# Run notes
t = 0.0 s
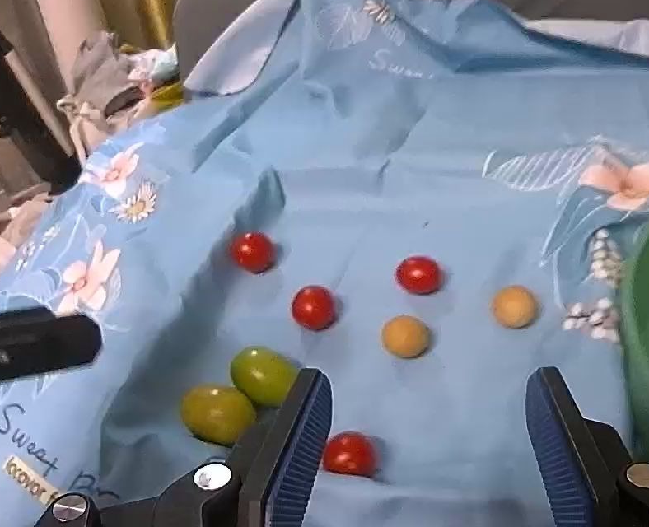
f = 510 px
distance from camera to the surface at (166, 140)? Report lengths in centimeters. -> 62.1
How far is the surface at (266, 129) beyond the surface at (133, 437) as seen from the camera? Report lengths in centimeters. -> 31.7
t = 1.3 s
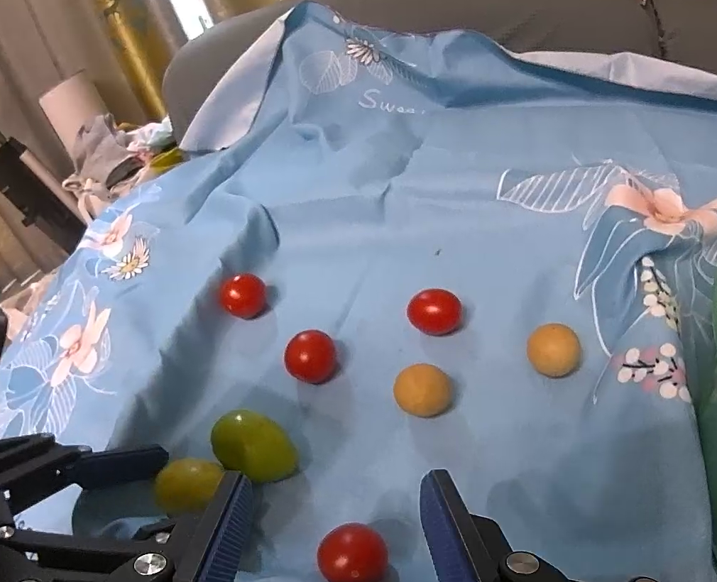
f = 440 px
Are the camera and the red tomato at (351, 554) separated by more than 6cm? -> Yes
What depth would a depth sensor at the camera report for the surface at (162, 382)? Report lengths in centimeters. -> 23.6
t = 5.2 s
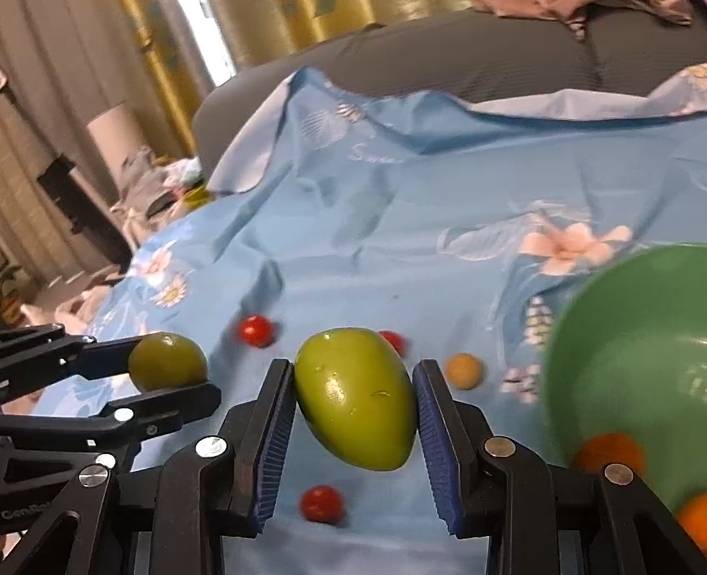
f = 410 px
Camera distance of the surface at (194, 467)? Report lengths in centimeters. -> 7.1
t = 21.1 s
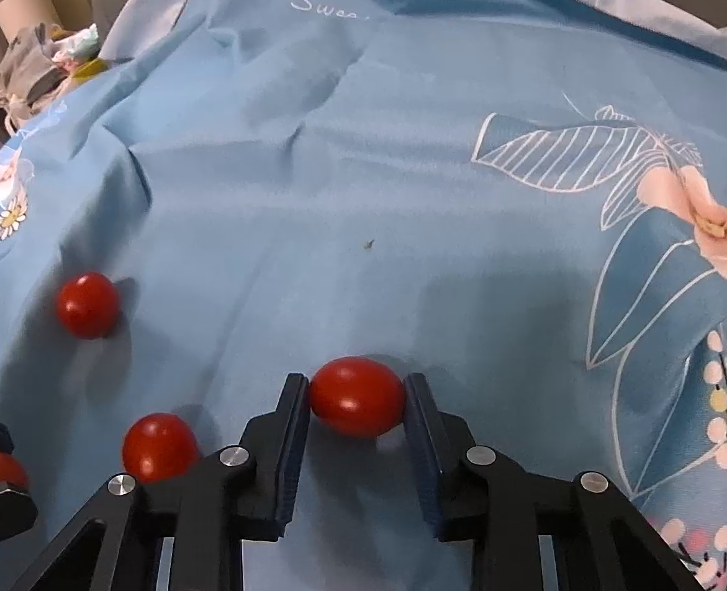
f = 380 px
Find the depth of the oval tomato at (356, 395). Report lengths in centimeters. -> 10.7
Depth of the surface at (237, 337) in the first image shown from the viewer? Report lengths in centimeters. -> 34.9
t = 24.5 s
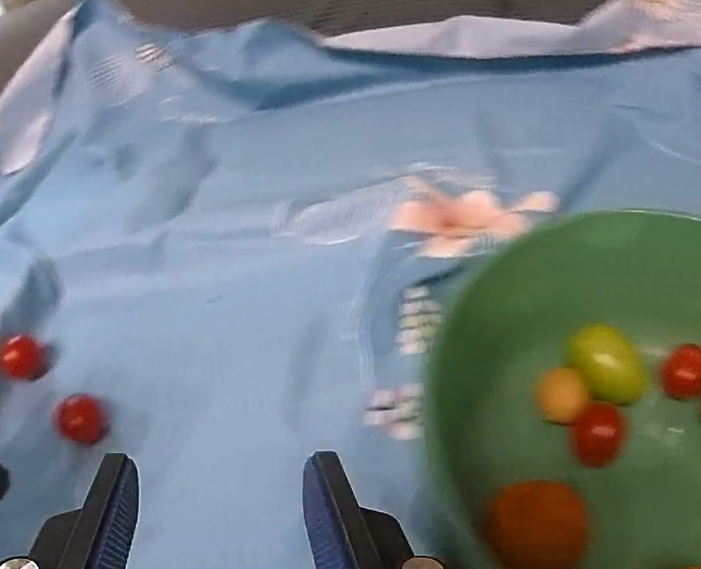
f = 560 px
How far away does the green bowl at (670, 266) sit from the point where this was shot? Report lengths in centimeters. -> 23.5
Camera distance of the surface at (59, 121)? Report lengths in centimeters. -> 60.3
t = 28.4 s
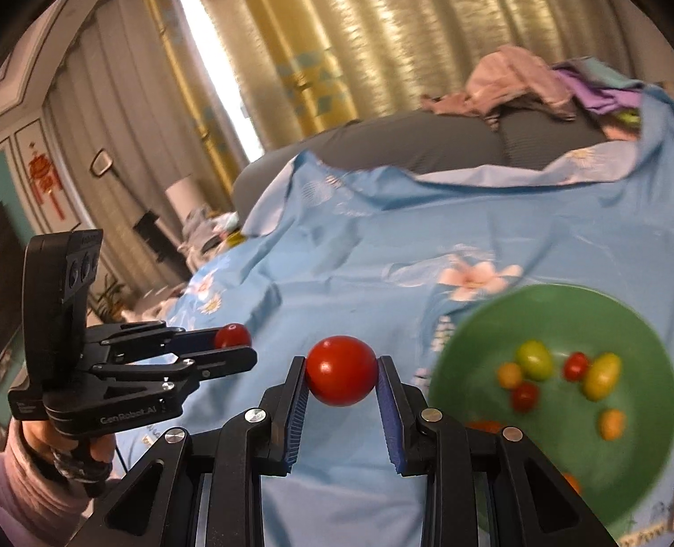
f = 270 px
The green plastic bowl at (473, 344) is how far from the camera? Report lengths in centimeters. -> 19.9
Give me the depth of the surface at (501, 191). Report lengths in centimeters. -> 47.9
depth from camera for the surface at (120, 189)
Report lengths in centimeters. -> 138.1
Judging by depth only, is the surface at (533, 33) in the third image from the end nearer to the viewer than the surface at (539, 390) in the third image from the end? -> No
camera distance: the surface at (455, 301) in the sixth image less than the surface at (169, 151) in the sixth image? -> Yes
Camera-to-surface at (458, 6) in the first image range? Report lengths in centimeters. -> 54.8
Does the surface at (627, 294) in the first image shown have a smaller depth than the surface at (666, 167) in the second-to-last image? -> Yes
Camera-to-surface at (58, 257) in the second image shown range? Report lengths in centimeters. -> 155.4
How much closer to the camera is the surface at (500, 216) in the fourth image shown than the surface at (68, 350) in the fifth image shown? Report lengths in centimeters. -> 18.4
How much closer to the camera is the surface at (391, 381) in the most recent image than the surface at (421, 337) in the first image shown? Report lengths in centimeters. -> 19.4
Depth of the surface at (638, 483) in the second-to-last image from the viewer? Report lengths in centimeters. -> 21.1
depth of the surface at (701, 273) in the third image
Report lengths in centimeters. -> 19.6
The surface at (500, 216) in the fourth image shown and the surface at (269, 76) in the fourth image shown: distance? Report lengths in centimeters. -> 15.3
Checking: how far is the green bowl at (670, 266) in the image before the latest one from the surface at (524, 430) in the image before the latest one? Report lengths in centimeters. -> 10.5
